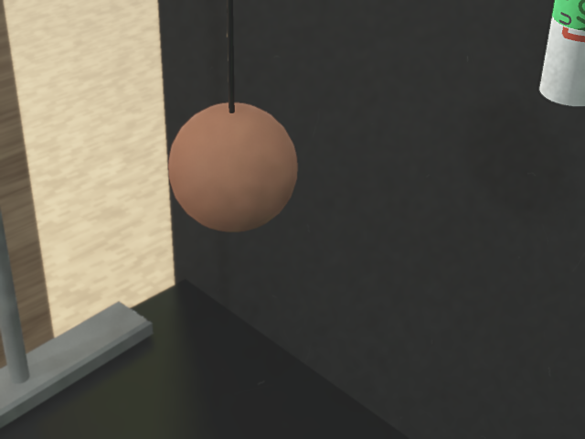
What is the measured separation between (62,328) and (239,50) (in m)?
1.130

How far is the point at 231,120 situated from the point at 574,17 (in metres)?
0.127

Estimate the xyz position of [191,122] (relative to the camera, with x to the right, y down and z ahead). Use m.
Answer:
(-0.033, -0.031, 0.318)

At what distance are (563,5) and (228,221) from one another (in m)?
0.137

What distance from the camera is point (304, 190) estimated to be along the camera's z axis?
0.499 m

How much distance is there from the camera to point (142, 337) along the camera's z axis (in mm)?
570

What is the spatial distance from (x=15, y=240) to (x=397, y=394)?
0.414 meters

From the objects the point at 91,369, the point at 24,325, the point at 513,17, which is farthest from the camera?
the point at 24,325

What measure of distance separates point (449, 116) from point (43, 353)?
0.271 metres

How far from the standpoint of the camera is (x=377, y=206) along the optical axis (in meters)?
0.463

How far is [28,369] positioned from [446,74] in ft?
0.926

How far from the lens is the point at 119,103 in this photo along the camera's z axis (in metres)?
2.181

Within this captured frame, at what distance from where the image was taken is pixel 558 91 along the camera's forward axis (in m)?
0.223

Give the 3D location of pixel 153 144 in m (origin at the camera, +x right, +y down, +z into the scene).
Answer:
(-0.288, -0.156, 2.034)

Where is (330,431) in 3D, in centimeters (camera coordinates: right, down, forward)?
(2.0, 11.1, 51.7)

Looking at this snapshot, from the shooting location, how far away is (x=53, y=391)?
0.531 m

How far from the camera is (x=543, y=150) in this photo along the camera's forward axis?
1.245 ft

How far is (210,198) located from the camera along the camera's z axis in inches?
12.21

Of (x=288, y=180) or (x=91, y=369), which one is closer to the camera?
(x=288, y=180)

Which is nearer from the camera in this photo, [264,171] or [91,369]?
[264,171]

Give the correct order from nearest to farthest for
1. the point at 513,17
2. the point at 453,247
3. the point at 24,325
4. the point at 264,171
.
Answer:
the point at 264,171 → the point at 513,17 → the point at 453,247 → the point at 24,325

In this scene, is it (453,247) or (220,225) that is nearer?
(220,225)

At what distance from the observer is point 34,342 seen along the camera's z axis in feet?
2.839
